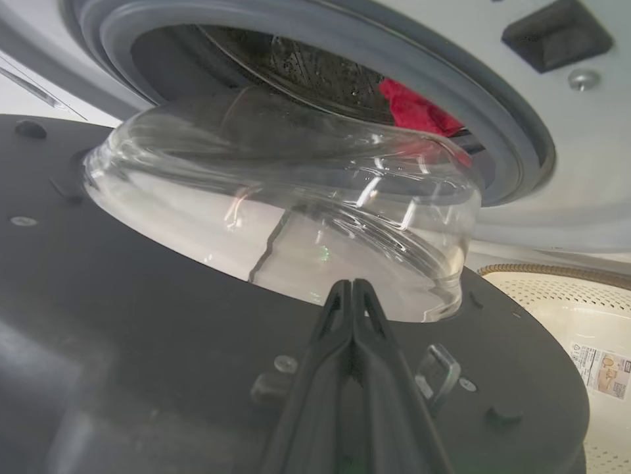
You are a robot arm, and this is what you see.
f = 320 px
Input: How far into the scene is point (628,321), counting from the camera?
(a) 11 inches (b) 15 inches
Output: b
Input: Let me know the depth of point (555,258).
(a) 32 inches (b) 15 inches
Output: b
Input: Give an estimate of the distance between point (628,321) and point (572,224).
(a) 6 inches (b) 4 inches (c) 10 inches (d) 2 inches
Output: c
